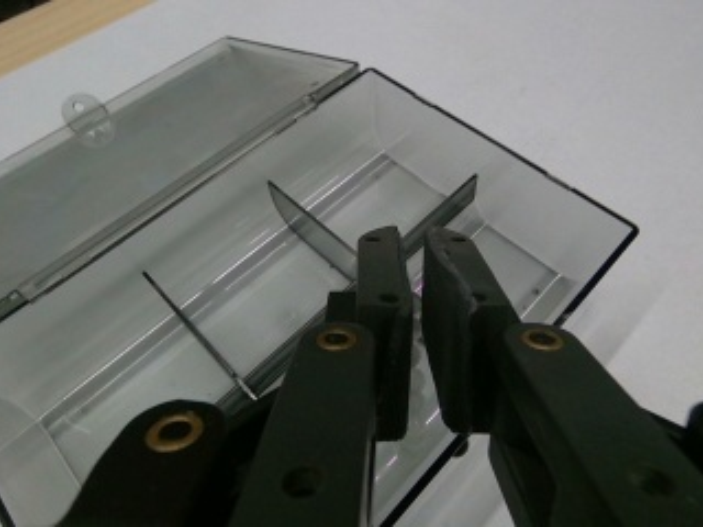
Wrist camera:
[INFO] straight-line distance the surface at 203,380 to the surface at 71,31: 28.4 cm.
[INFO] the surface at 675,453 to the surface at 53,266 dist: 17.2 cm.
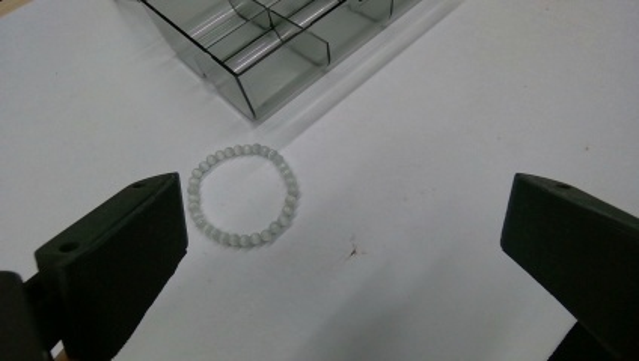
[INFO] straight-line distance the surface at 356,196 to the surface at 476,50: 13.0 cm.
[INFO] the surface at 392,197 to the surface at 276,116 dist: 9.1 cm.
